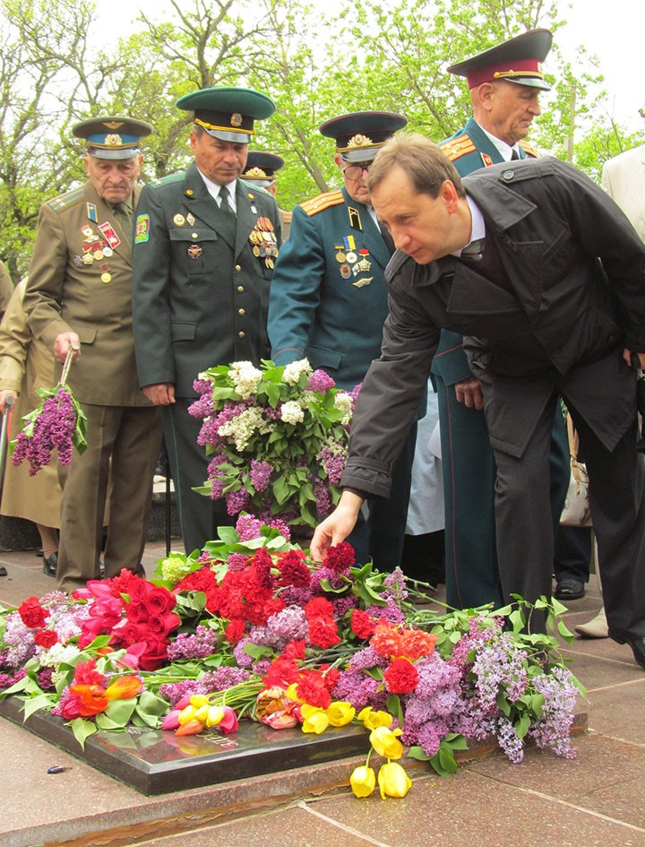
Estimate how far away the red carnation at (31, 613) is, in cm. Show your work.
Edges: (24, 601), (43, 627)
Real size ≈ 10.2 cm
Size in the image = √((43 - 24)² + (627 - 601)²) = 32 px
Focal length ≈ 1140 px
Distance = focal length × real size / size in the image = 1140 × 10.2 / 32 = 363.4 cm
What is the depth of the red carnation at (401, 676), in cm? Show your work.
Edges: (401, 657), (401, 696)
Real size ≈ 9.8 cm
Size in the image = 696 - 657 = 39 px
Distance = focal length × real size / size in the image = 1140 × 9.8 / 39 = 286.5 cm
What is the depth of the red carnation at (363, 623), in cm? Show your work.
Edges: (363, 610), (363, 640)
Real size ≈ 8.2 cm
Size in the image = 640 - 610 = 30 px
Distance = focal length × real size / size in the image = 1140 × 8.2 / 30 = 311.6 cm
